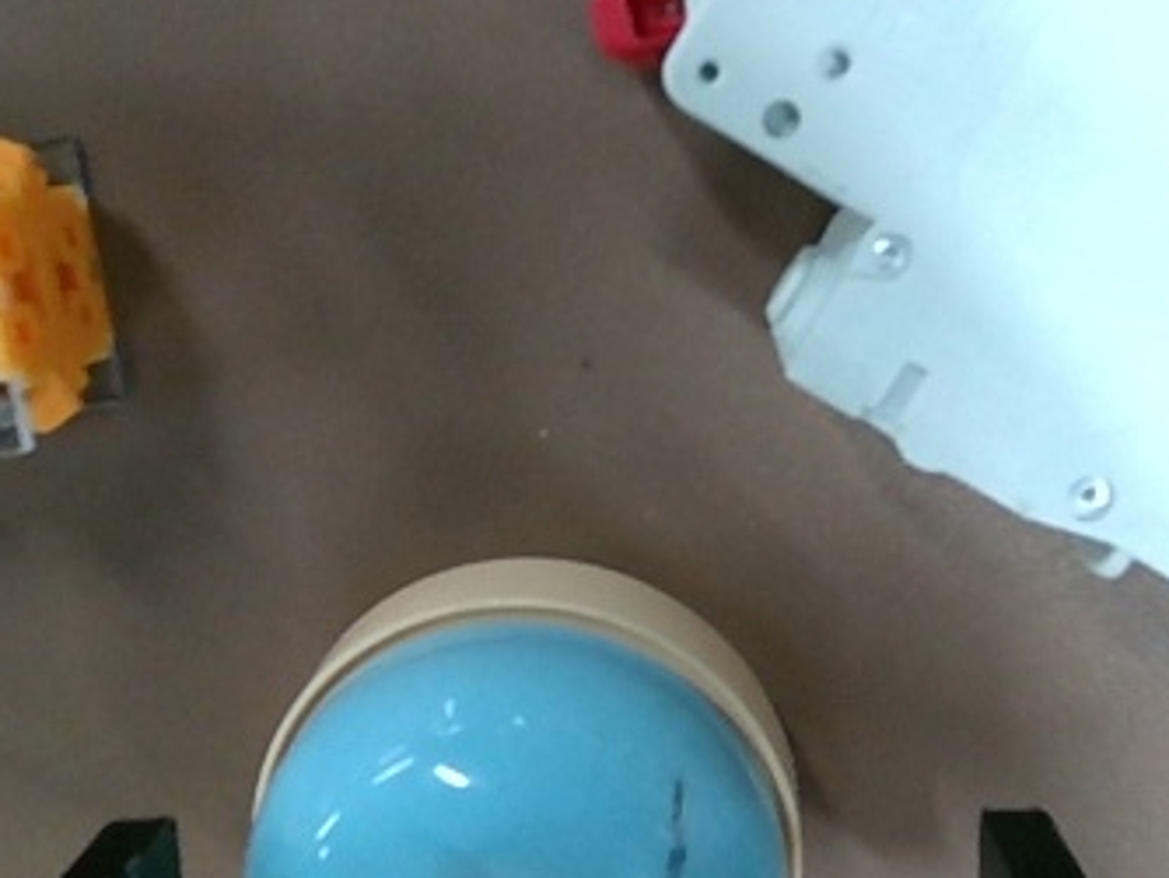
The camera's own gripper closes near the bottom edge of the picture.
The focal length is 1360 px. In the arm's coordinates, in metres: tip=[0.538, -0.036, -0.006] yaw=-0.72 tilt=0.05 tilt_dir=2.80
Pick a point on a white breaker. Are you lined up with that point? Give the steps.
White breaker: at (1107, 22)
Where the gripper would land: (580, 837)
Error right in the picture ≈ 0.051 m
Error up in the picture ≈ 0.092 m
Picture right, in the arm's axes = (cos(yaw), sin(yaw)) = (cos(-0.72), sin(-0.72)) = (0.752, -0.659)
Picture up, in the arm's axes = (-sin(yaw), cos(yaw)) = (0.659, 0.752)
Move = error right × picture right + error up × picture up = 0.051 × (0.752, -0.659) + 0.092 × (0.659, 0.752) = (0.099, 0.036) m
New position = tip + move = (0.538, -0.036) + (0.099, 0.036) = (0.637, 0.000) m
Distance to move = √(0.099² + 0.036²) = 0.105 m
Lined up (within 0.02 m)? 0.105 ≥ 0.02, so no
